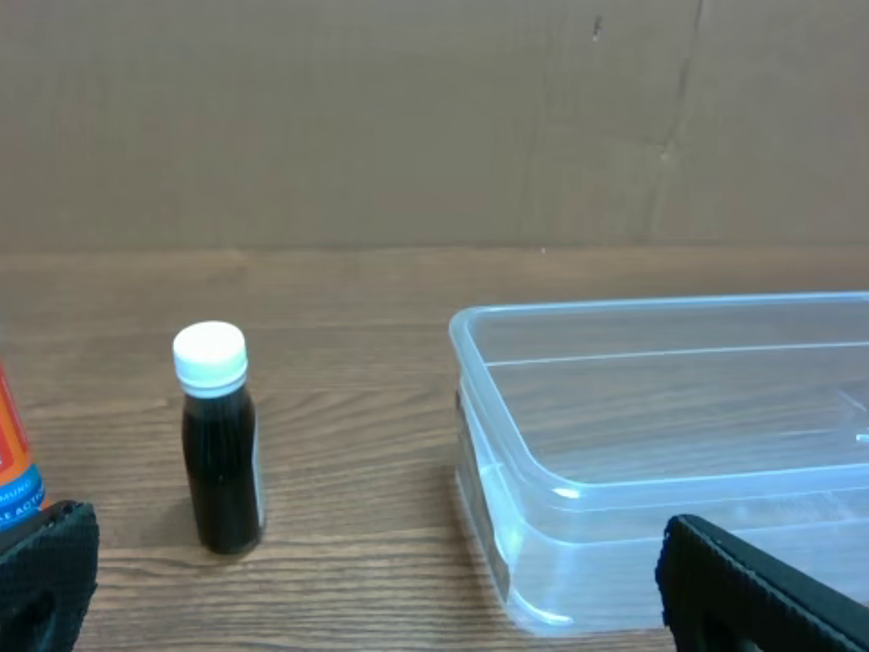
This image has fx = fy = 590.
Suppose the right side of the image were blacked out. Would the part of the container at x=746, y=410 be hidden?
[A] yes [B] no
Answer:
[A]
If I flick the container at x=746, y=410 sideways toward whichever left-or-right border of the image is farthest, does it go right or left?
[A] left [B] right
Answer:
[A]
